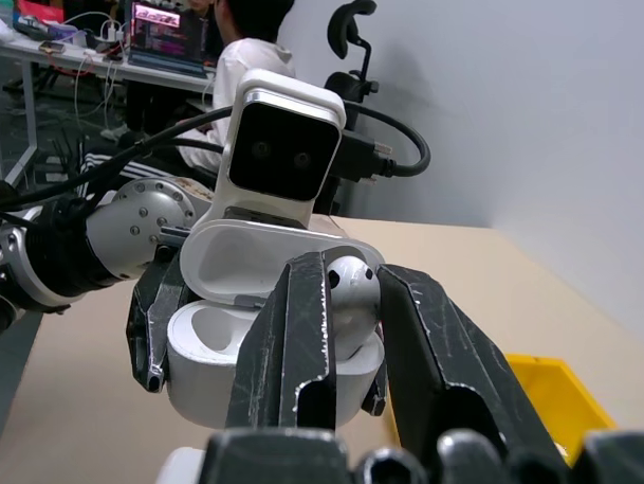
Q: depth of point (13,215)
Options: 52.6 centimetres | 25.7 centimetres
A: 25.7 centimetres
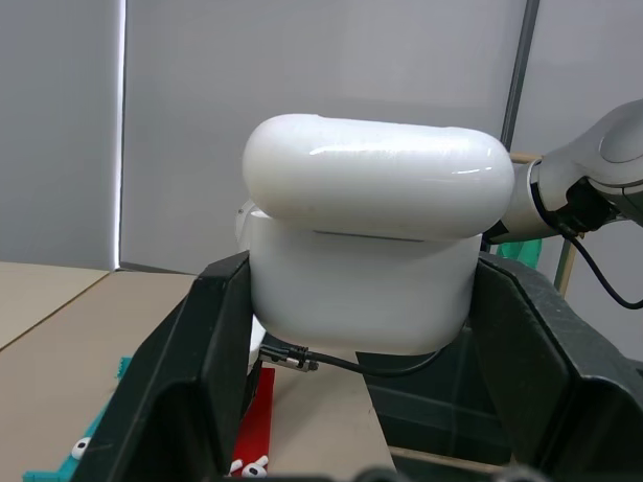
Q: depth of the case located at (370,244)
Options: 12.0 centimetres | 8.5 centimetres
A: 8.5 centimetres
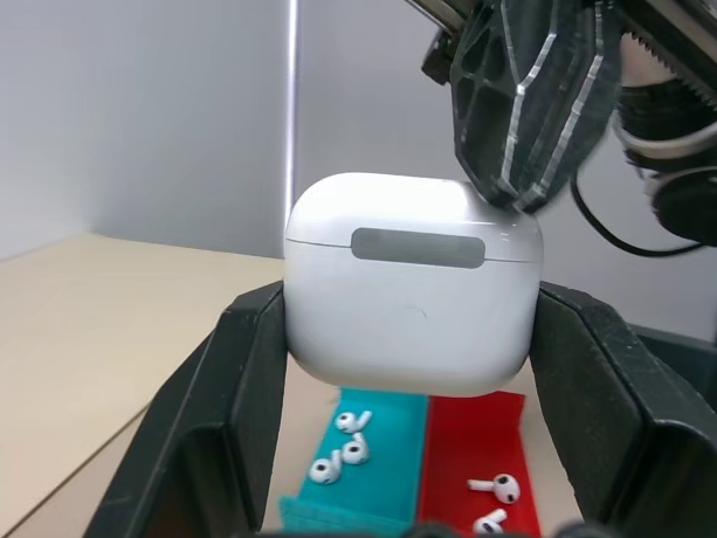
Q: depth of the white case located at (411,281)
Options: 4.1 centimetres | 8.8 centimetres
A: 8.8 centimetres
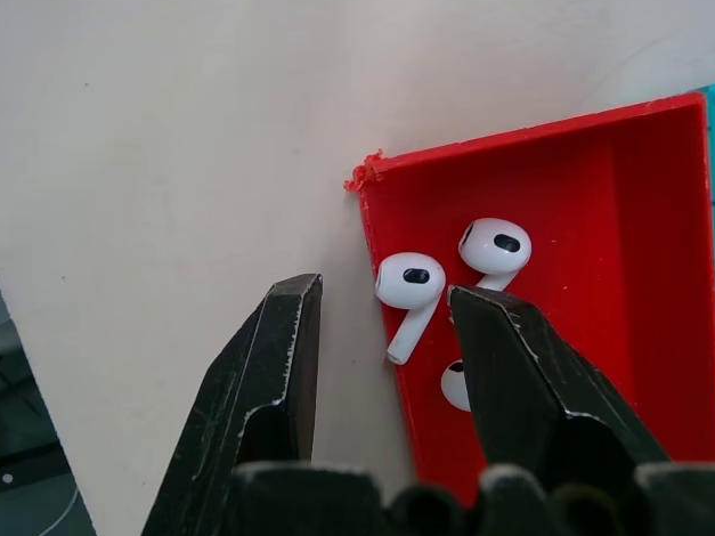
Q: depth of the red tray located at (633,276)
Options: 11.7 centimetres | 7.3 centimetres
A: 11.7 centimetres
